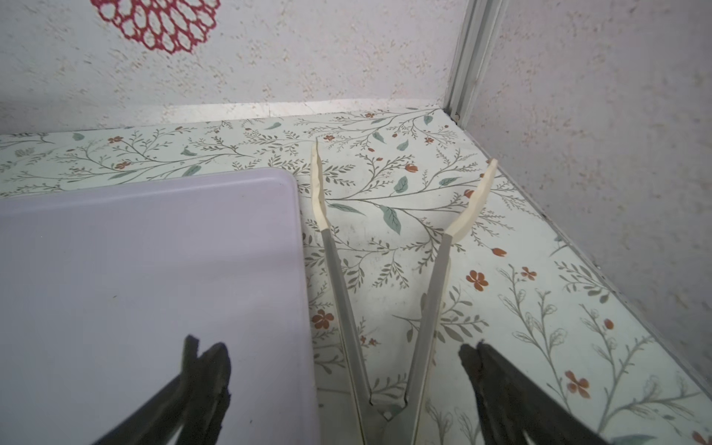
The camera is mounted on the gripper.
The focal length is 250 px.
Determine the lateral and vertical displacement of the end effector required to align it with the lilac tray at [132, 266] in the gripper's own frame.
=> Move the gripper 18.2 centimetres left and 4.0 centimetres down.
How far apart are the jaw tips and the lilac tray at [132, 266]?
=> 21.5 centimetres from the fingertips.
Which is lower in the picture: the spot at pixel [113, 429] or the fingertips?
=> The spot at pixel [113, 429] is lower in the picture.
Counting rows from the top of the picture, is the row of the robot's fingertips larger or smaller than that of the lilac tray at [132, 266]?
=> The row number is larger for the robot's fingertips.
